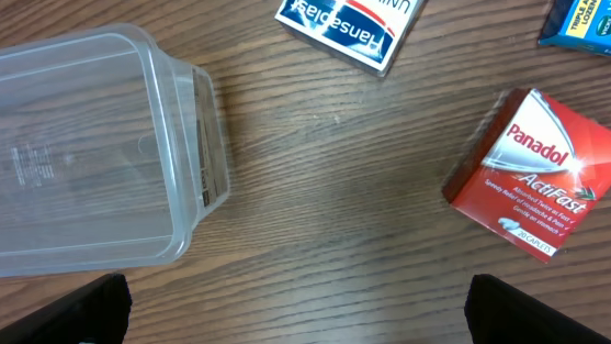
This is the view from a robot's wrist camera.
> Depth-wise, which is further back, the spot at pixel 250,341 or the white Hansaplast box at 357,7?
The spot at pixel 250,341 is farther.
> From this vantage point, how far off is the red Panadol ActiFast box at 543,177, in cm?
Somewhere near 22.1cm.
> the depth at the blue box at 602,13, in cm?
20.3cm, roughly.
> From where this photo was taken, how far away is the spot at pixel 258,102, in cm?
27.6cm or so.
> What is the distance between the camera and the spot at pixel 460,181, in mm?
About 243mm.
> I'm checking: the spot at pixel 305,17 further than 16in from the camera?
no
